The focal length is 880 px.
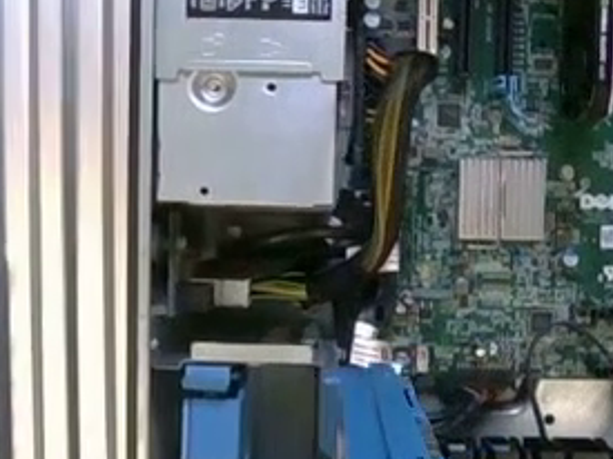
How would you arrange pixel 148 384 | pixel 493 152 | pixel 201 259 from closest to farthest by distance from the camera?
pixel 148 384 < pixel 201 259 < pixel 493 152

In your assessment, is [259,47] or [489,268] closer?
[259,47]

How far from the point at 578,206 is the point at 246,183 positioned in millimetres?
218

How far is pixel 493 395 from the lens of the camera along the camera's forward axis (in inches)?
17.93

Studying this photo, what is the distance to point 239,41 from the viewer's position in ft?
1.025

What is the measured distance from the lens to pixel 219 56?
1.025 feet

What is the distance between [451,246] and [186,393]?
0.621 ft

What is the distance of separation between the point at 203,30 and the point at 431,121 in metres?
0.179

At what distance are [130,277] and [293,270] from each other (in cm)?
11.1

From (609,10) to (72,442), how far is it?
354mm

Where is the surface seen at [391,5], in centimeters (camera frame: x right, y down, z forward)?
(4.4, -11.5, 45.8)

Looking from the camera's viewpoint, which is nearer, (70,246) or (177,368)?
(177,368)

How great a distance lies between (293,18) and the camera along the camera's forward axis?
0.312 m

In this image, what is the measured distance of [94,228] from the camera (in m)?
0.486

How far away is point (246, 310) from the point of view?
1.334 feet

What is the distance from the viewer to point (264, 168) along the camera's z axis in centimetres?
31.3

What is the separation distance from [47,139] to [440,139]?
0.698 ft

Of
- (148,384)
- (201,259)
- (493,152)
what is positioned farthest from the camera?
(493,152)

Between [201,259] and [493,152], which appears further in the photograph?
[493,152]

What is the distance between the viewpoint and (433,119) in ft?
1.507

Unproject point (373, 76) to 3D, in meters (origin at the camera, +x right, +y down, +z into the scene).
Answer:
(0.033, -0.073, 0.429)

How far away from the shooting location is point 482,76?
0.459 metres

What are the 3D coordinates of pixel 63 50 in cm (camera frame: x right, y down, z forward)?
(-13.2, -9.7, 48.7)
